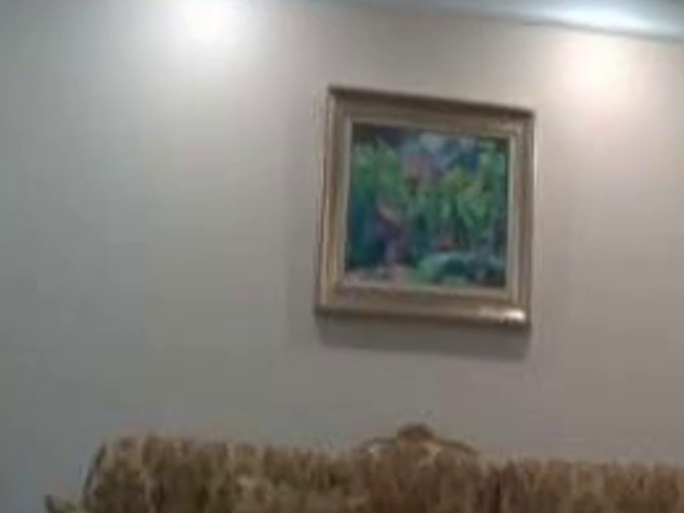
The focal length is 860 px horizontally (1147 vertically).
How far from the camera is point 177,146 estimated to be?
10.955 feet

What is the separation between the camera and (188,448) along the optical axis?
2.79 m

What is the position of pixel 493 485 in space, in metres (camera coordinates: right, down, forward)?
(0.498, 0.565, 2.730)

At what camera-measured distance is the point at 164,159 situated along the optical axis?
10.919 ft

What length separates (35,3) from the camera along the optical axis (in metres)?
3.50

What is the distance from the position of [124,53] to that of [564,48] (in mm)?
1658

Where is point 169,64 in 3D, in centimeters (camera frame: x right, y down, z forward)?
(-60.4, -51.9, 341.8)

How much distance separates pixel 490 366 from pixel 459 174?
56.9 cm

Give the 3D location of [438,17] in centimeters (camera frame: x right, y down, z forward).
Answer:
(39.2, -70.2, 342.4)

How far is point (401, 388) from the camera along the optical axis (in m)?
3.08

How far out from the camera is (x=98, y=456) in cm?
281.1

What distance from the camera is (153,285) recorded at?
126.53 inches

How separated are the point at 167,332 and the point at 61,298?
1.198 feet

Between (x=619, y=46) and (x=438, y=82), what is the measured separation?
29.57 inches

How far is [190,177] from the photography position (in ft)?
10.85

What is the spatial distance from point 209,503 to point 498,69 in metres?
1.66

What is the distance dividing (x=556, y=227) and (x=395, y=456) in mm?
952

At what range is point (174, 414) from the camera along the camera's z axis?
3097 millimetres
